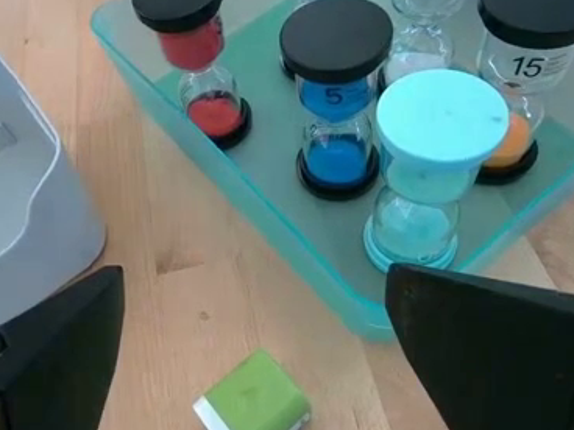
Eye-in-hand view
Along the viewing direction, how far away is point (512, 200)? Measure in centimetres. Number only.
28.1
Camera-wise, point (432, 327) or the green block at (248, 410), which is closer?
point (432, 327)
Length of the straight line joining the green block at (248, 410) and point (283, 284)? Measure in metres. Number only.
0.076
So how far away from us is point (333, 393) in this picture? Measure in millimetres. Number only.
236
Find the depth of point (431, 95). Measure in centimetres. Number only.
19.2
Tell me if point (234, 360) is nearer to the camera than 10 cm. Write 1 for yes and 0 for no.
0
